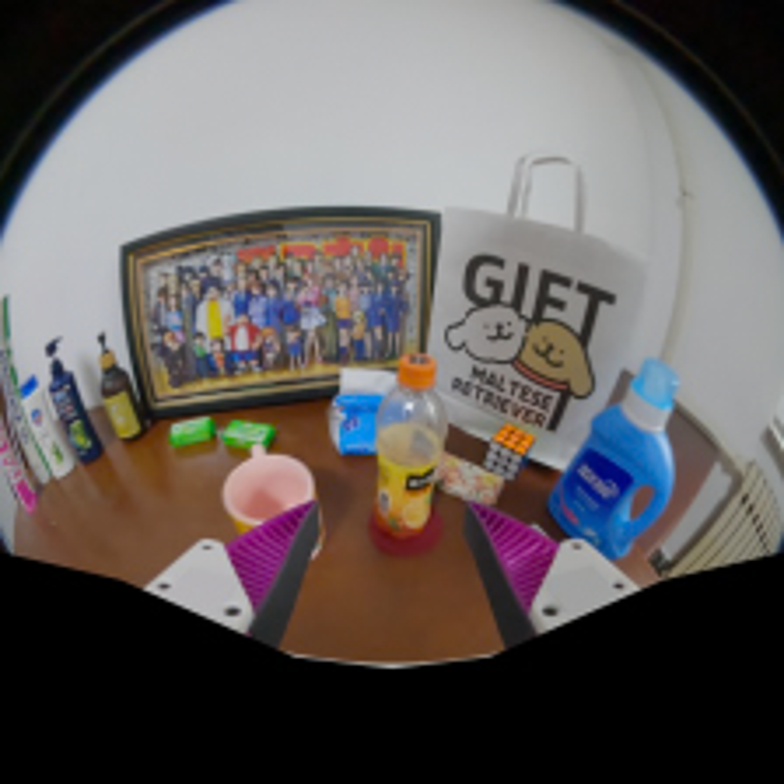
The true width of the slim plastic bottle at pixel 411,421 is 55 millimetres.
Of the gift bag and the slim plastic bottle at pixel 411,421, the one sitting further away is the gift bag.
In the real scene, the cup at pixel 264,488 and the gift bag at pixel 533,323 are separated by 394 millimetres, point to point.
